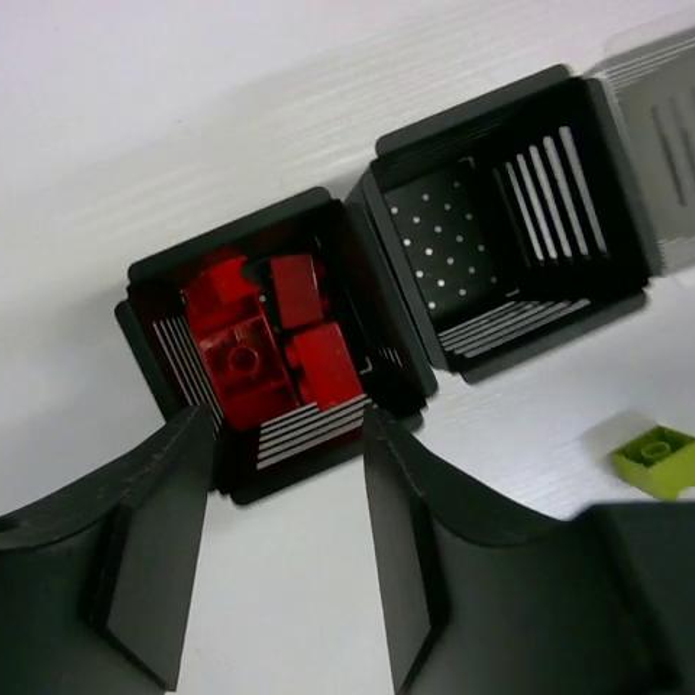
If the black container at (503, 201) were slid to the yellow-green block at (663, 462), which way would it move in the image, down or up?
Down

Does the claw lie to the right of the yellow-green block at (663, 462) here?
No

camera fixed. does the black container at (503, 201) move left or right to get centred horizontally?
Left

